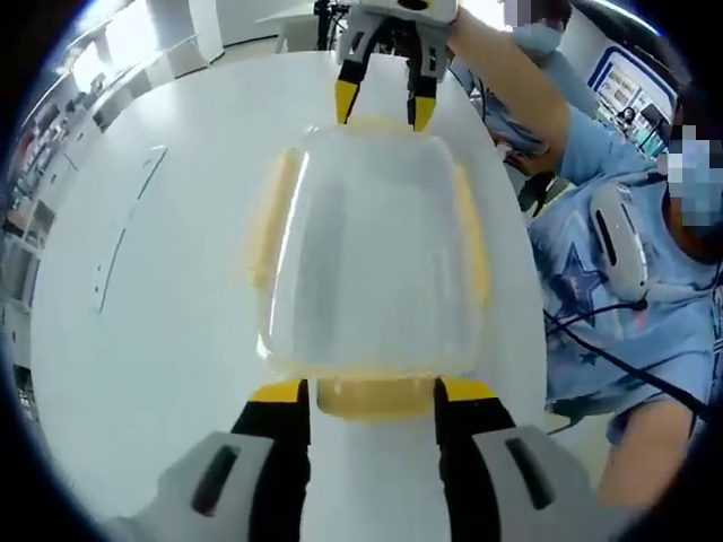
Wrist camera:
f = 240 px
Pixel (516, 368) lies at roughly 19.1 cm from the camera.
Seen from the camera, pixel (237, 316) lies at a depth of 18.7 cm.
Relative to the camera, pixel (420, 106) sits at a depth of 17.9 cm.
